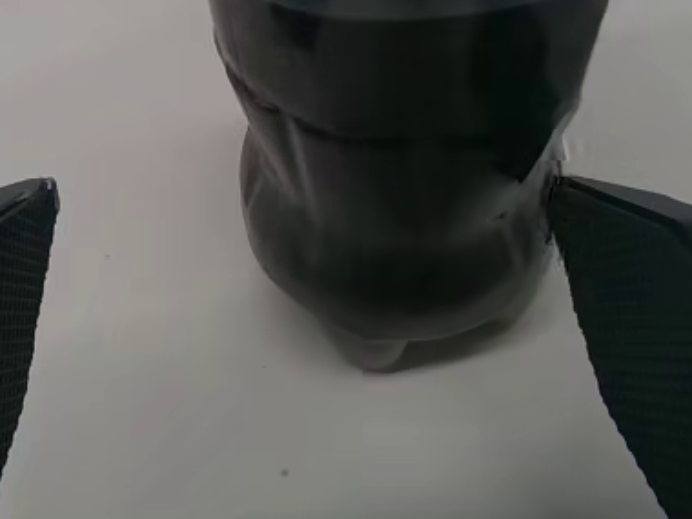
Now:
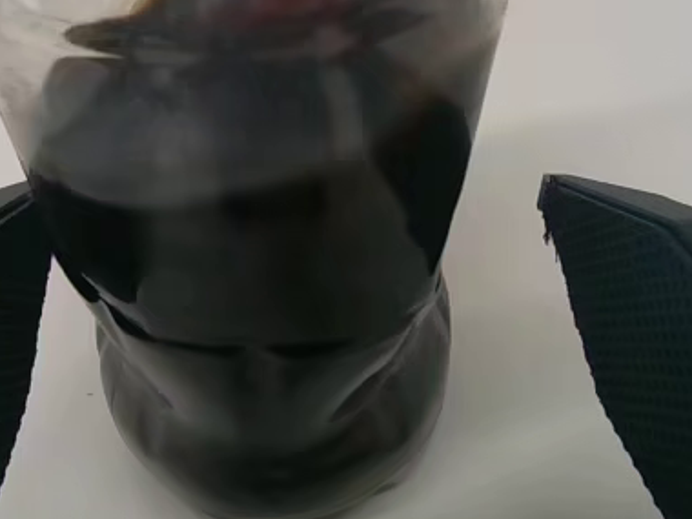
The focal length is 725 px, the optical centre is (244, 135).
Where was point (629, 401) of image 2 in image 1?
on the gripper
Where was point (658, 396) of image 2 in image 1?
on the gripper
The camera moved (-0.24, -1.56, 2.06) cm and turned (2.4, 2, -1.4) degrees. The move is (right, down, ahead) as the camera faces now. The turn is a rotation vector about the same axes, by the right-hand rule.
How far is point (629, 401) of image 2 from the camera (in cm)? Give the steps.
Same point in image 1: it moves with the camera, so can't triangulate
Depth ≈ 8.0 cm
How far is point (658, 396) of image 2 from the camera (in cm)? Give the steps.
Same point in image 1: it moves with the camera, so can't triangulate
Depth ≈ 7.5 cm
